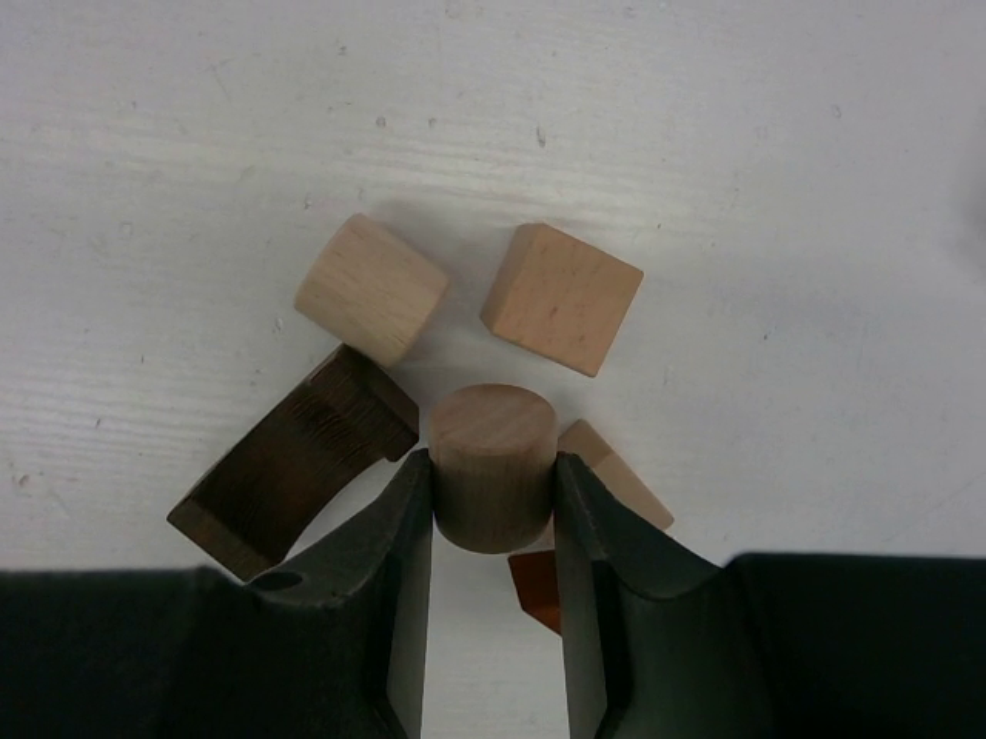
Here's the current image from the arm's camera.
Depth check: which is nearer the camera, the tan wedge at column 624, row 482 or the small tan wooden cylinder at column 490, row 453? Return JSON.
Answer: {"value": "small tan wooden cylinder"}
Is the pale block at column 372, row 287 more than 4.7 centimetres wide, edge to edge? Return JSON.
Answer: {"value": false}
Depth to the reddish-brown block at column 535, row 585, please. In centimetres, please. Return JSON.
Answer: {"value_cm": 16.6}
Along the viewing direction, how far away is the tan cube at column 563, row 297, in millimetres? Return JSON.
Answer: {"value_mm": 146}
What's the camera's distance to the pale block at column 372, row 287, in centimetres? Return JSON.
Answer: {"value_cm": 14.0}
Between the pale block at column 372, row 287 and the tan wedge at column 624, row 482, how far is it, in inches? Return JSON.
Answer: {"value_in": 3.5}
